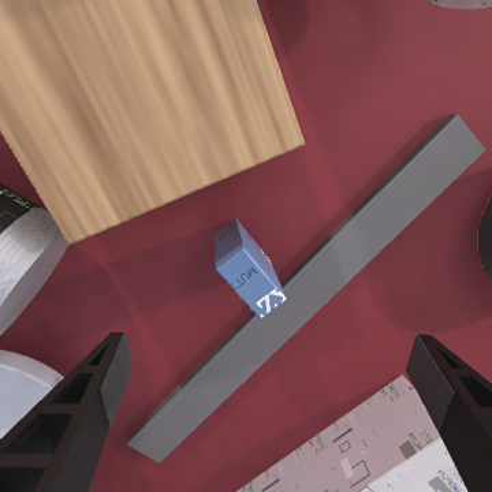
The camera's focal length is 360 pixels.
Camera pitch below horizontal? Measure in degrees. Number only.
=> 71
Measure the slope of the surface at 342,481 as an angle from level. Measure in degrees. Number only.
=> 90
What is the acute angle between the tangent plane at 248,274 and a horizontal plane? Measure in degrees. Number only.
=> 0
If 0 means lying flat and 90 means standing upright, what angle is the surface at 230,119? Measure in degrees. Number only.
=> 0
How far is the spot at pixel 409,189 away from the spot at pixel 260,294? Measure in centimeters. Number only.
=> 10
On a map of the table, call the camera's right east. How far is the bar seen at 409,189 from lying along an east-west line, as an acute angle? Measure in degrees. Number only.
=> 47
